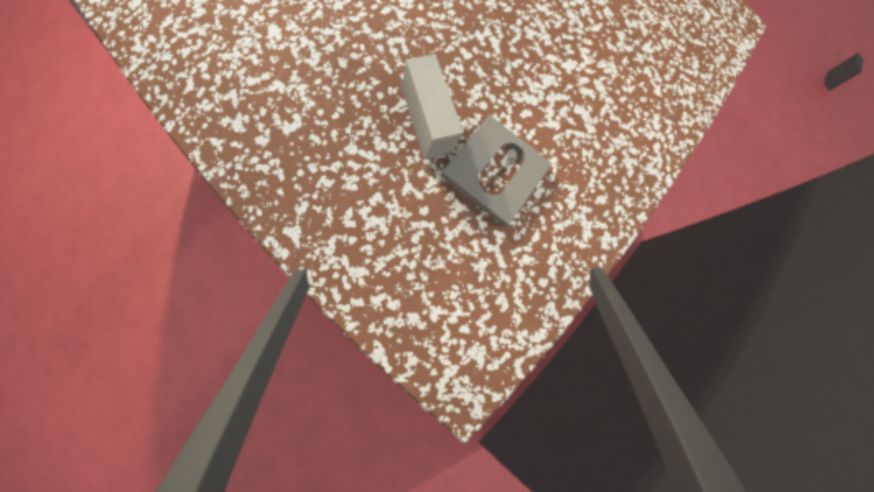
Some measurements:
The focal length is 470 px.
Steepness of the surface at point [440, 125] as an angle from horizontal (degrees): 1 degree
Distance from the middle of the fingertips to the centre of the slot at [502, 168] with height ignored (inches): 6.0 inches
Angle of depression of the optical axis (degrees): 77 degrees
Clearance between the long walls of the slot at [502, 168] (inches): 1.0 inches
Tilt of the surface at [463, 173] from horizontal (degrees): 1 degree
